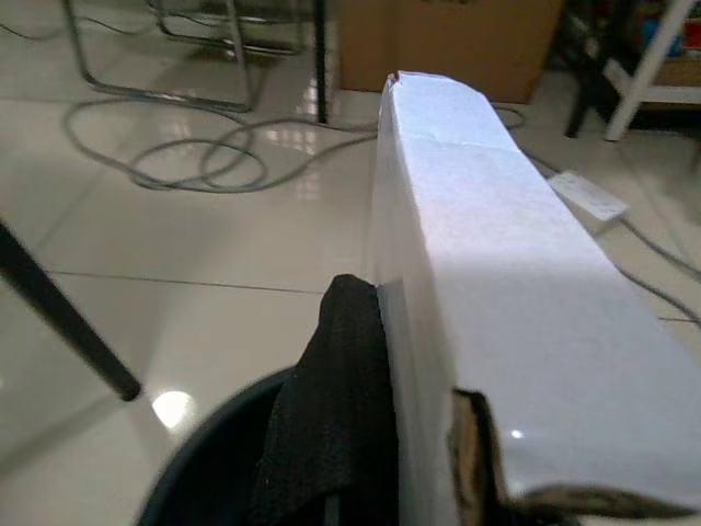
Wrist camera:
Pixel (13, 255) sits 14 in from the camera.
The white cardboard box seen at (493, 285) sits 2 in from the camera.
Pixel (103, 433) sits 21 in from the camera.
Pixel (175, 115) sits 40 in from the camera.
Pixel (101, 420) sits 21 in from the camera.
